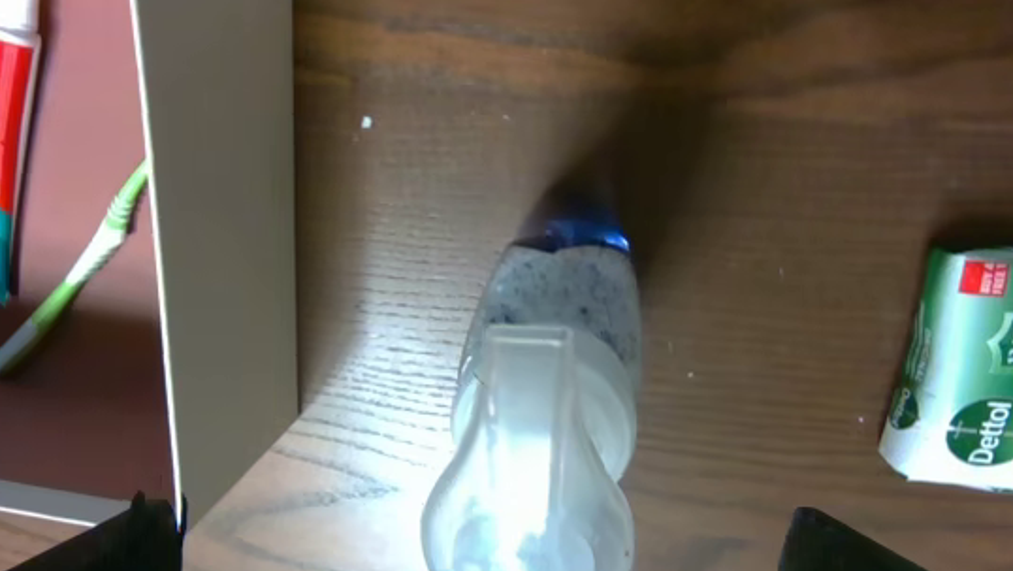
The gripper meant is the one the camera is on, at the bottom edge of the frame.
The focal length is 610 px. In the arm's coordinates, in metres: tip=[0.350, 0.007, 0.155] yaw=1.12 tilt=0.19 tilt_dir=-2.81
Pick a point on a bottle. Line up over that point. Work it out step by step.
Bottle: pixel (541, 466)
Where the gripper would land: (477, 548)
Gap right in the picture: about 0.009 m
Gap up in the picture: about 0.016 m
Picture right, in the arm's axes = (cos(yaw), sin(yaw)) = (cos(1.12), sin(1.12)) = (0.436, 0.900)
Picture up, in the arm's axes = (-sin(yaw), cos(yaw)) = (-0.900, 0.436)
Move = gap right * picture right + gap up * picture up = 0.009 * (0.436, 0.900) + 0.016 * (-0.900, 0.436) = (-0.010, 0.015) m
New position = tip + move = (0.350, 0.007) + (-0.010, 0.015) = (0.340, 0.022) m
Distance to move = sqrt((-0.010)^2 + 0.015^2) = 0.018 m
Already lined up (within 0.02 m)? 0.018 < 0.02, so yes
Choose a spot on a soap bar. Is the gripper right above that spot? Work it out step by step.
Soap bar: pixel (993, 372)
Where the gripper would land: (477, 548)
Gap right in the picture: about 0.158 m
Gap up in the picture: about -0.011 m (as if seen from straight overhead; perspective puts the point's pixel above the landing spot)
Picture right, in the arm's axes = (cos(yaw), sin(yaw)) = (cos(1.12), sin(1.12)) = (0.436, 0.900)
Picture up, in the arm's axes = (-sin(yaw), cos(yaw)) = (-0.900, 0.436)
Move = gap right * picture right + gap up * picture up = 0.158 * (0.436, 0.900) + (-0.011) * (-0.900, 0.436) = (0.079, 0.137) m
New position = tip + move = (0.350, 0.007) + (0.079, 0.137) = (0.429, 0.144) m
Distance to move = sqrt(0.079^2 + 0.137^2) = 0.158 m
Lined up (within 0.02 m)? 0.158 >= 0.02, so no
